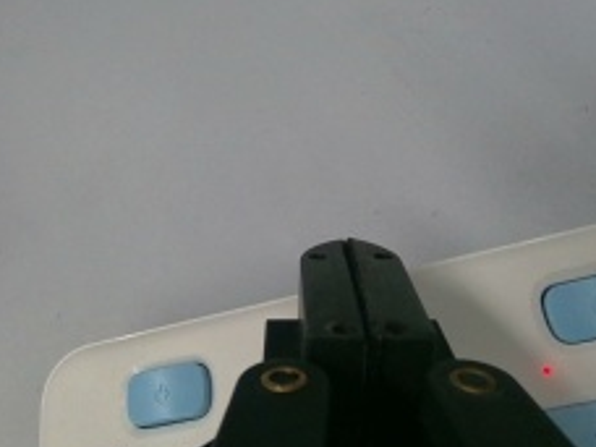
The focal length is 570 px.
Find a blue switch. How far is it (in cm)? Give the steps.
Pixel: (171, 388)
Opposite edges: (163, 366), (174, 422)
Span in pixels = sqrt((174 - 163)**2 + (422 - 366)**2) = 57 px
Physical span ~ 1.2 cm
Depth = focal length * physical span / span in pixels = 570 * 1.2 / 57 = 12.0 cm
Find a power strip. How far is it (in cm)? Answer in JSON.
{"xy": [539, 304], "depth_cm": 10.1}
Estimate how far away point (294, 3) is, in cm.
18.4
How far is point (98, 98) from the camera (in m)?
0.196
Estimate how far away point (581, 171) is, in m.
0.136
